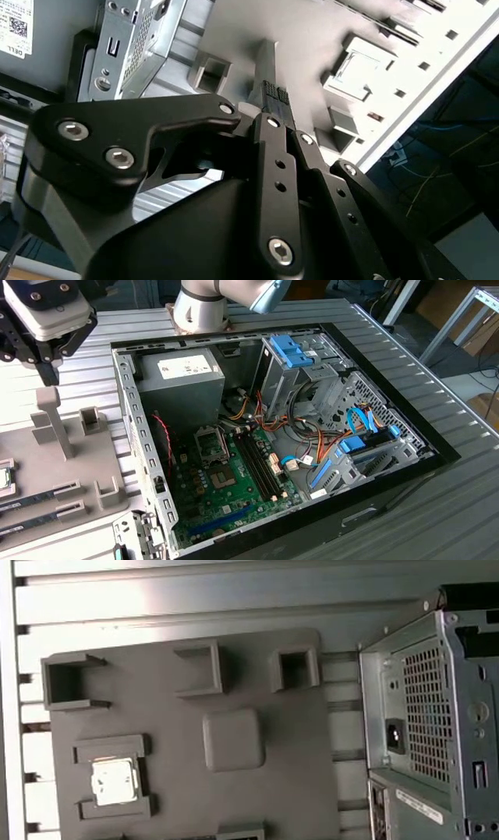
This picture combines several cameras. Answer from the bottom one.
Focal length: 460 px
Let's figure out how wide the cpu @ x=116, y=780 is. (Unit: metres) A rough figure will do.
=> 0.04
